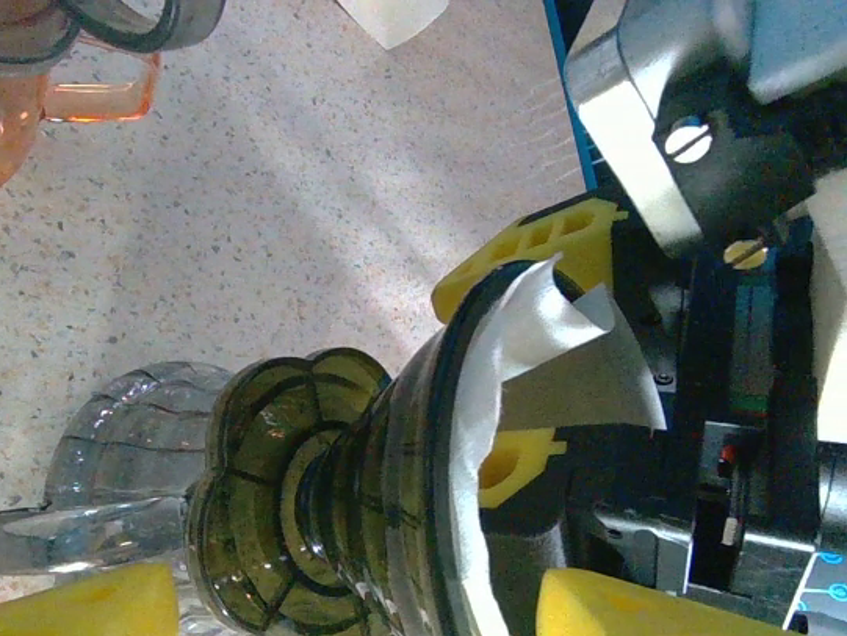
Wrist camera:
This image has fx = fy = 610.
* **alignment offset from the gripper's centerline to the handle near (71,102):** left 4.1 inches, up 2.4 inches
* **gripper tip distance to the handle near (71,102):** 8.2 inches
